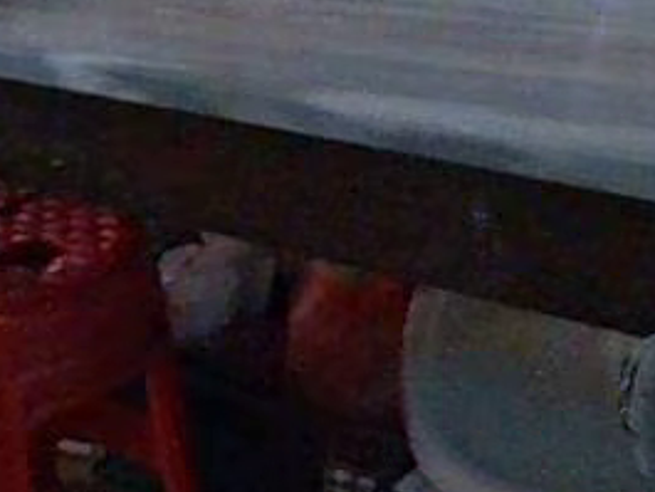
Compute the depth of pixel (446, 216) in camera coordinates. 43.6 cm from the camera.
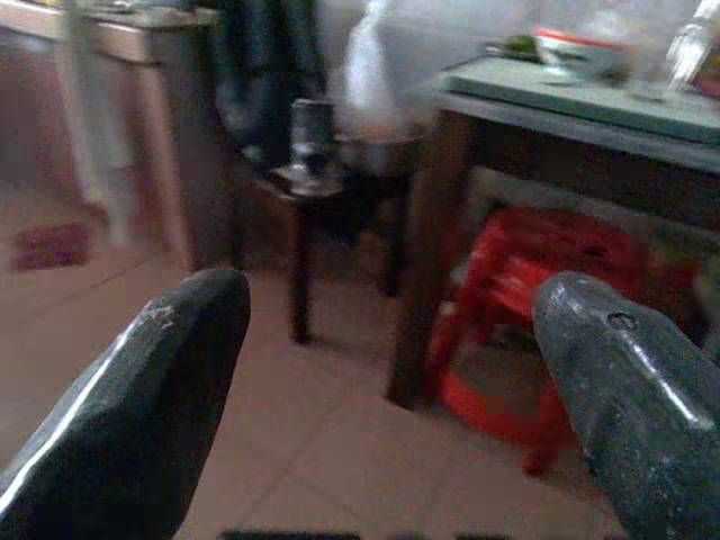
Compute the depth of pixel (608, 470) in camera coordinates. 7.2 cm from the camera.
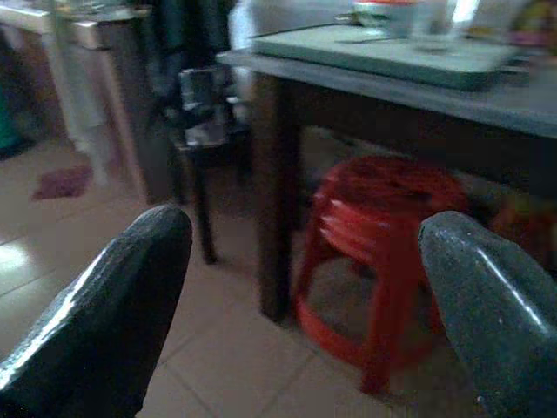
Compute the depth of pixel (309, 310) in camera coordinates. 85.1 cm from the camera.
